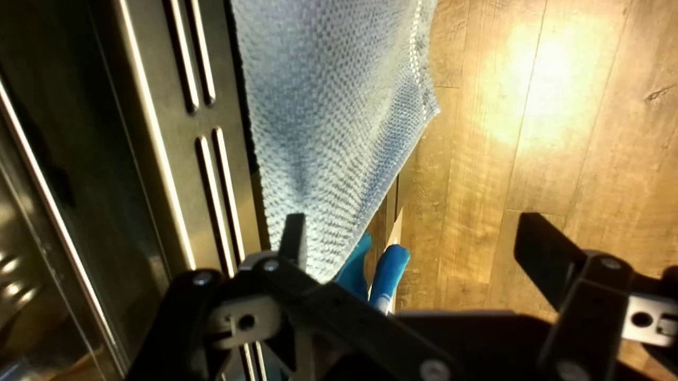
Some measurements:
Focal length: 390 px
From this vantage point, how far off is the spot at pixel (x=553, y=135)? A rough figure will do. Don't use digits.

Ninety centimetres.

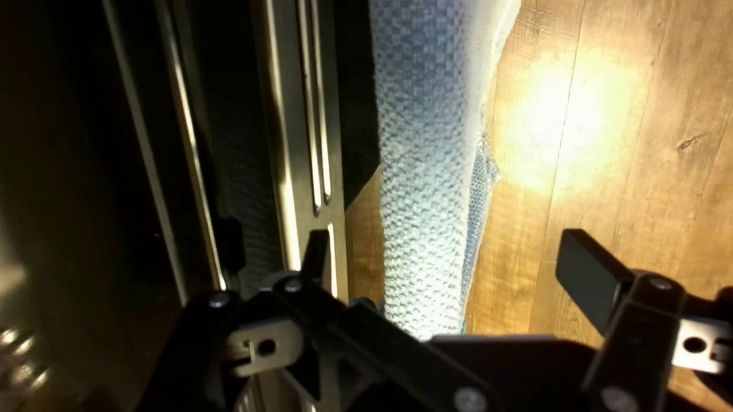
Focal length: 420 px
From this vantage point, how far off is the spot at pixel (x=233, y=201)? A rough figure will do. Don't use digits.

Fourteen centimetres.

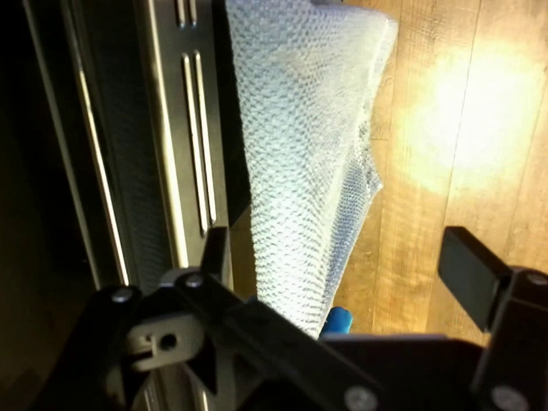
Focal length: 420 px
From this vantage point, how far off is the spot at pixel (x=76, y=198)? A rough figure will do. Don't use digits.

Eighteen centimetres.

